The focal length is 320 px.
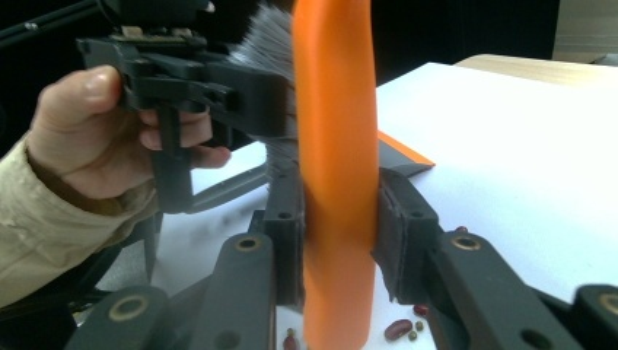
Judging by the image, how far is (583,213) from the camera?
8.51 inches

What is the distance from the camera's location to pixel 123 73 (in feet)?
0.465

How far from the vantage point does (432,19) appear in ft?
3.120

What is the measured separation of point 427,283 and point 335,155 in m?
0.037

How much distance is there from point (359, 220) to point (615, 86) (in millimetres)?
429

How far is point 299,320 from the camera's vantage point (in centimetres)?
22.2

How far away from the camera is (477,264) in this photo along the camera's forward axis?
61 millimetres

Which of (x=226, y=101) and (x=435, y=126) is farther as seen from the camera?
(x=435, y=126)

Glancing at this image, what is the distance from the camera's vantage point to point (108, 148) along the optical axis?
0.636 feet

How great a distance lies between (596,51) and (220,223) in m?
1.509

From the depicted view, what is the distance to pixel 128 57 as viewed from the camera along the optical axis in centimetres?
13.8

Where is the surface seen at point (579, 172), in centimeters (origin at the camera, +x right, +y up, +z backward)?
(21.3, 0.1, -24.7)

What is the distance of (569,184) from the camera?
0.240 m

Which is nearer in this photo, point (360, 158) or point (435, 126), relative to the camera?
point (360, 158)

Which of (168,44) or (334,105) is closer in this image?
(334,105)

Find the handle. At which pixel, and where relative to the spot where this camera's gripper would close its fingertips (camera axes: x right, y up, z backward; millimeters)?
[335, 181], offset (-2, 5, 30)

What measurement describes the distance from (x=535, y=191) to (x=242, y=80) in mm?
246

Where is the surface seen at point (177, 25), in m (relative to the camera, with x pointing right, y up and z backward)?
(-0.079, 0.089, -0.189)
